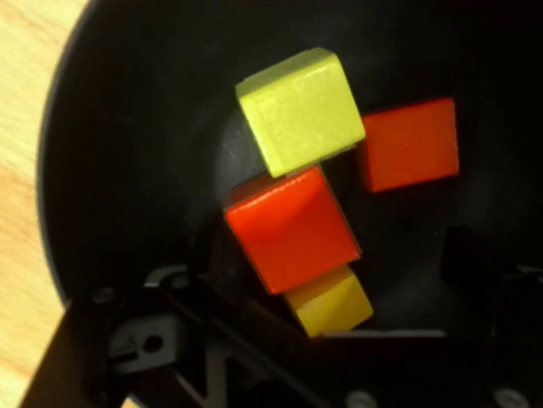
Let me know whether the blocks at (293, 229) is farther from the camera than 20 centimeters.
Answer: No
Find the distance between the spot at (306, 320) and the camera. Measure in centimeters.
Answer: 15.9 centimeters
Need depth of the spot at (52, 290) from the camera. Measure in centimeters.
Answer: 18.1 centimeters
what depth is the spot at (146, 128) at
Measure in centimeters.
Answer: 13.3 centimeters
how about the spot at (323, 48), is it farther than 6 centimeters from the camera
Answer: Yes
Need depth of the spot at (235, 327) from the camera. Measure in centimeters.
Answer: 8.8 centimeters
